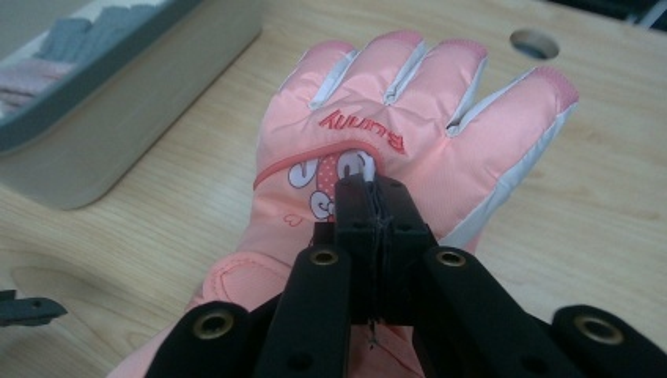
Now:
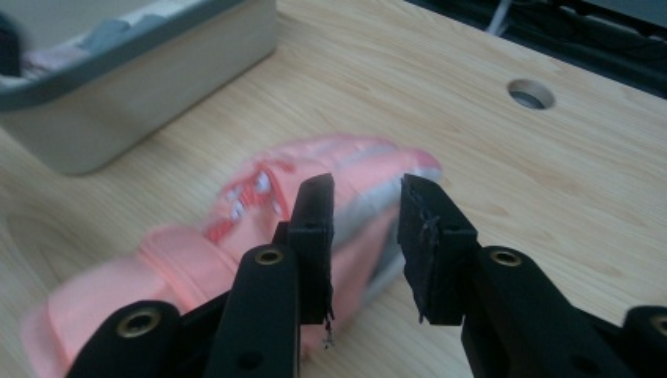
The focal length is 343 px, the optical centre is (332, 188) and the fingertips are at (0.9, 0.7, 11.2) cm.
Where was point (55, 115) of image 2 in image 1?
[48, 147]
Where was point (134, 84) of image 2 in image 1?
[128, 94]
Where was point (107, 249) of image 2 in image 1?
[138, 286]
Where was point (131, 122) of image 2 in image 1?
[129, 138]
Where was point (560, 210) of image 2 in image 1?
[590, 162]
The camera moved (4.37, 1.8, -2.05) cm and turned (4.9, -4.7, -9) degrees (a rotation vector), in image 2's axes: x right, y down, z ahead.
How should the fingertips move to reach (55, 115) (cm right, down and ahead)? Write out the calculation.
In image 1: (48, 147)
Lens distortion: small
Without the rotation = (48, 147) rotated by (-4.9, 4.7, 9) degrees = (102, 139)
Disparity in x = 102 - 55 = 47 px
Pixels from centre = 102 - 332 = -230 px
Depth = (focal length · move right - pixels from centre · move ahead) / disparity = (343 · 4.37 - (-230) · (-2.05)) / 47 = (1498.91 - 471.5) / 47 = 1027.41 / 47 = 21.9 cm
Right of the camera ≈ -17.9 cm
Down from the camera ≈ -4.7 cm
Offset = (right, down, depth) - fingertips = (-17.9, -4.7, 21.9) - (0.9, 0.7, 11.2) = (-18.8, -5.4, 10.7) cm
If I closed now, would that point be between the fingertips? no
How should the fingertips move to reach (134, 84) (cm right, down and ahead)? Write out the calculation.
In image 1: (128, 94)
Lens distortion: small
Without the rotation = (128, 94) rotated by (-4.9, 4.7, 9) degrees = (182, 102)
Disparity in x = 182 - 134 = 48 px
Pixels from centre = 182 - 332 = -150 px
Depth = (focal length · move right - pixels from centre · move ahead) / disparity = (343 · 4.37 - (-150) · (-2.05)) / 48 = (1498.91 - 307.5) / 48 = 1191.41 / 48 = 24.8 cm
Right of the camera ≈ -14.5 cm
Down from the camera ≈ -7.6 cm
Offset = (right, down, depth) - fingertips = (-14.5, -7.6, 24.8) - (0.9, 0.7, 11.2) = (-15.4, -8.3, 13.6) cm
If I closed now, would that point be between the fingertips? no
